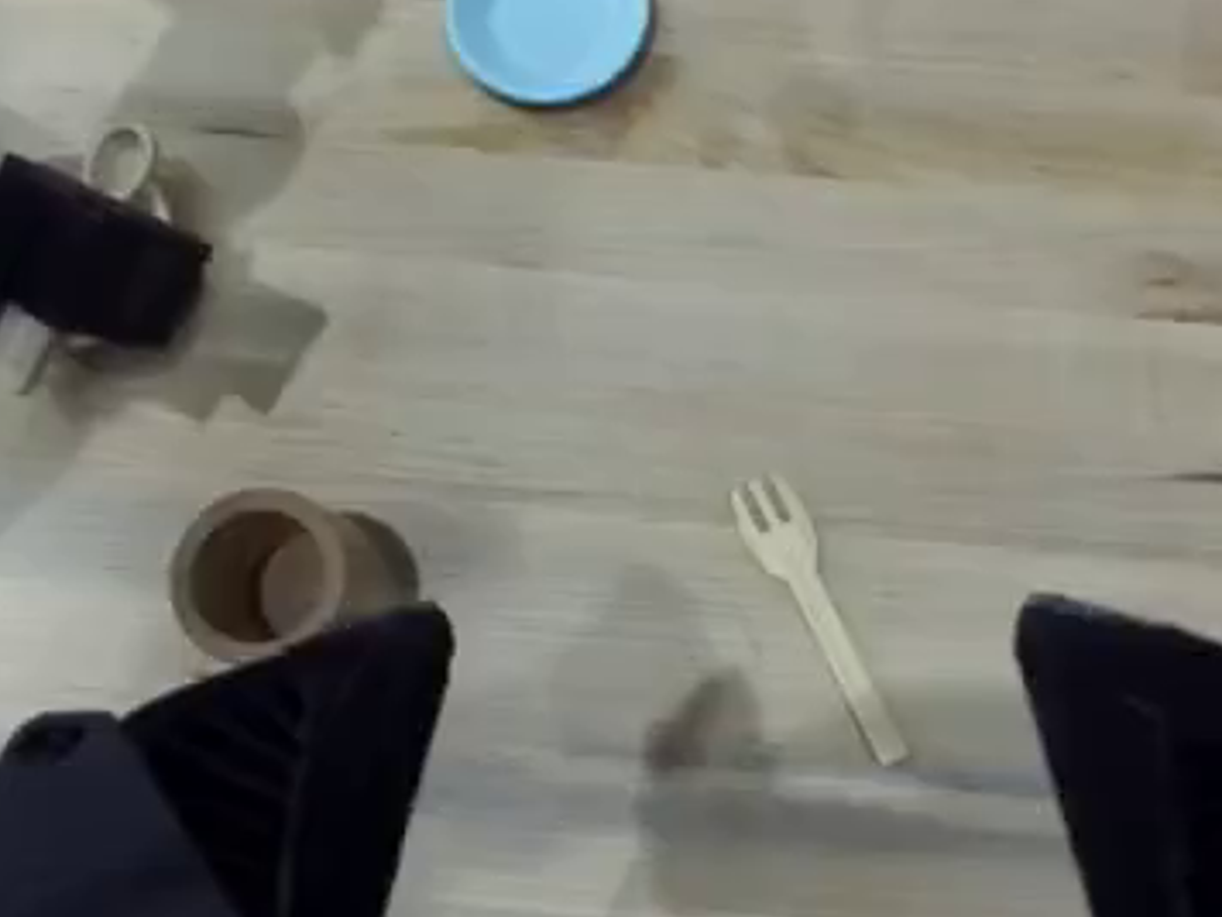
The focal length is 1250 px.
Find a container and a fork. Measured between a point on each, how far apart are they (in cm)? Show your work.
Container: at (269, 578), depth ~ 43.4 cm
Fork: at (818, 602), depth ~ 45.0 cm
Difference across the image ~ 19.2 cm
Depth difference = 45.0 - 43.4 = 1.6 cm
Total distance = sqrt(difference across the image**2 + depth difference**2) = sqrt(19.2**2 + 1.6**2) = 19.3 cm
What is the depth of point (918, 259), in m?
0.47
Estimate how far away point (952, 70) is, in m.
0.48
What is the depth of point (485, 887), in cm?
44.4
